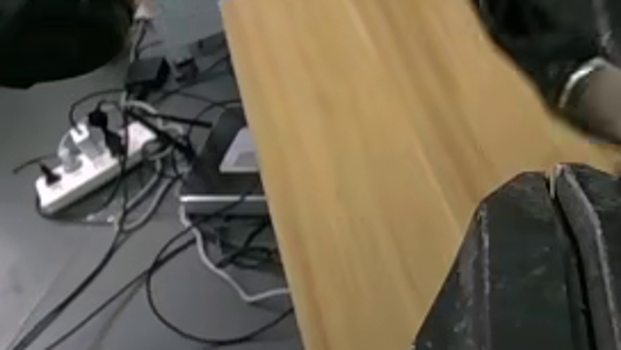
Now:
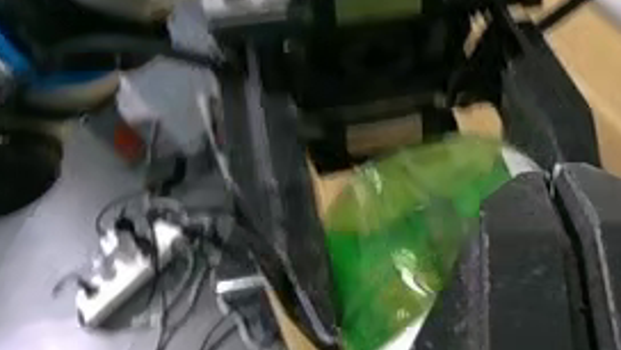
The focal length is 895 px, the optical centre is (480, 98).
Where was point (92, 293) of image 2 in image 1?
[53, 181]
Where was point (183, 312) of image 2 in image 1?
[143, 216]
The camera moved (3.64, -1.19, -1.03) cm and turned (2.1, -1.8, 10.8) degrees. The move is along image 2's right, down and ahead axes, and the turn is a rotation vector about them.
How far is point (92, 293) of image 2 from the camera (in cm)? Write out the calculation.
Same point in image 1: (53, 181)
Lens distortion: small
With the camera's turn undone = (53, 181) rotated by (-2.1, 1.8, -10.8) degrees = (110, 288)
Shift in x = 110 − 92 = 18 px
Pixels from centre = 110 − 480 = -370 px
Depth = (focal length × move right − pixels from centre × move ahead) / shift = (895 × 3.64 − (-370) × (-1.03)) / 18 = (3257.8 − 381.1) / 18 = 2876.7 / 18 = 159.8 cm
